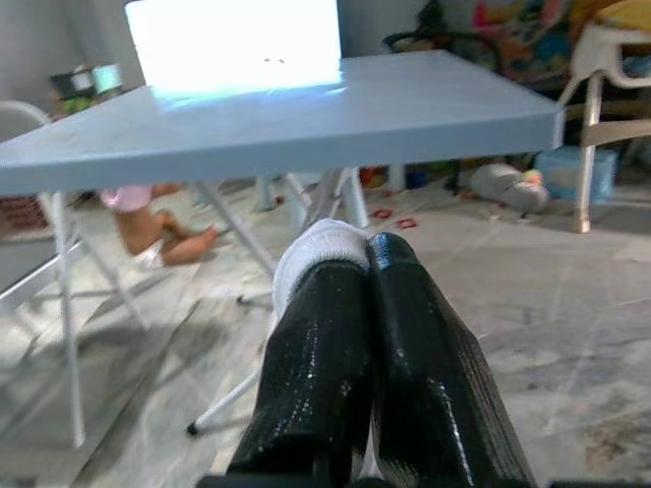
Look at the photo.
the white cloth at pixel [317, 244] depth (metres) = 0.086
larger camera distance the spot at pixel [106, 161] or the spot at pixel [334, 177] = spot at pixel [334, 177]
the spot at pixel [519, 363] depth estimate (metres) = 1.052
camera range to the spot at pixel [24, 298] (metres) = 0.911
